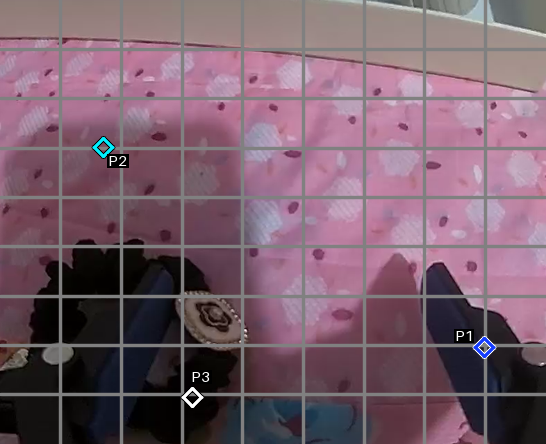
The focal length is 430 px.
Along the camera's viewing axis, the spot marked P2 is 0.16 metres out.
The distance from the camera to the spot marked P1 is 0.08 metres.
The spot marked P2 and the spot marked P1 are 0.15 metres apart.
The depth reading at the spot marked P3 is 0.11 metres.
